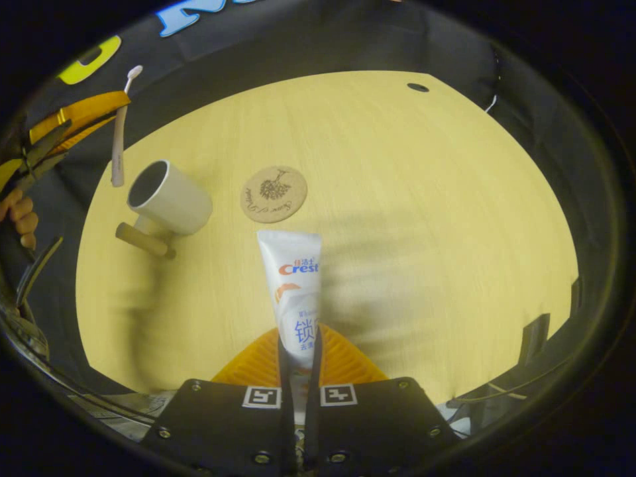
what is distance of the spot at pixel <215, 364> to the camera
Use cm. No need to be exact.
Around 19cm

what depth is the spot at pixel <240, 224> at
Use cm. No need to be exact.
Around 25cm

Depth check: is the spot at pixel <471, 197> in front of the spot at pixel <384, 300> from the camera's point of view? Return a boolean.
False

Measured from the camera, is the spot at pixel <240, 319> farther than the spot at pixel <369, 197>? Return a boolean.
False

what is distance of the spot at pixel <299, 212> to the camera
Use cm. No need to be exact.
Around 25cm

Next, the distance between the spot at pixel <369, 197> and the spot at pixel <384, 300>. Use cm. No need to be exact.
Around 13cm

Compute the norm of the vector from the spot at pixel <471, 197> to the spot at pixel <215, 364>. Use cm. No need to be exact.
Around 40cm

